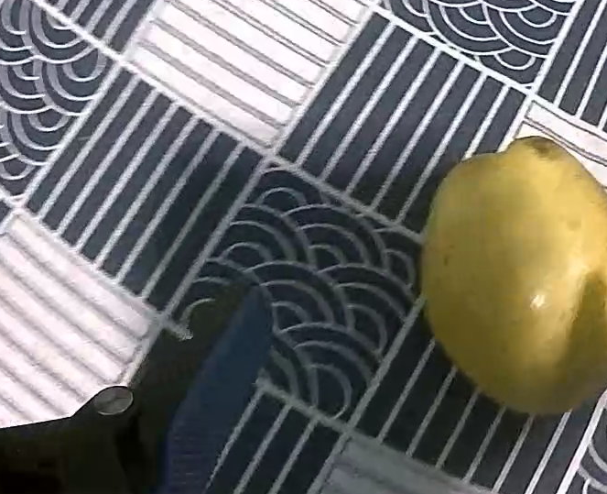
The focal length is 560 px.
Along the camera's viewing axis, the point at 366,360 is 0.19 meters out.
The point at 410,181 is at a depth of 0.20 meters.
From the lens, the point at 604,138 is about 0.20 meters away.
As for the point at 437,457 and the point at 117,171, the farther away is the point at 117,171.
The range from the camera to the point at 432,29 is 0.21 meters.
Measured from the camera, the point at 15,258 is 0.20 meters away.
